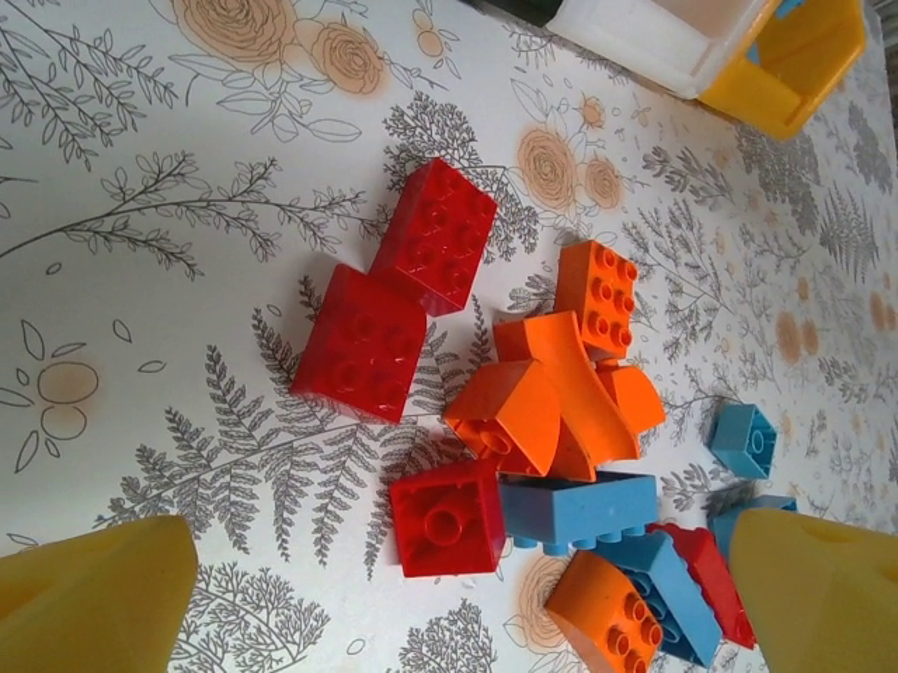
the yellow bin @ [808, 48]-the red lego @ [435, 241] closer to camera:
the red lego
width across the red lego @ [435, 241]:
35 millimetres
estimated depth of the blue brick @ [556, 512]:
195 millimetres
